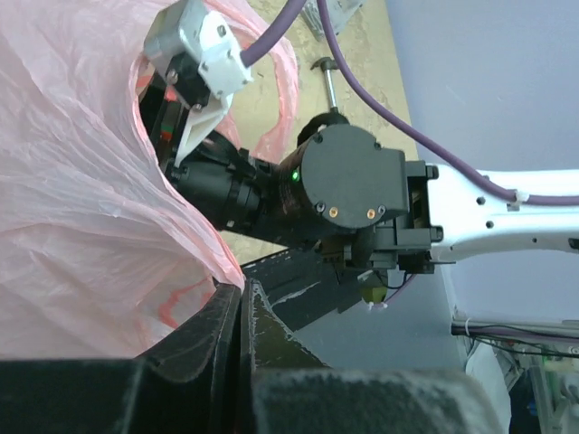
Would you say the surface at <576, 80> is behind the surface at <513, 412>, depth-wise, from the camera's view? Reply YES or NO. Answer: NO.
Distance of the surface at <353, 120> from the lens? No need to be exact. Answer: ~722 mm.
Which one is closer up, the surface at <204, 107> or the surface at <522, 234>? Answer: The surface at <204, 107>.
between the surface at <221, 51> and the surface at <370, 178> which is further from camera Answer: The surface at <370, 178>.
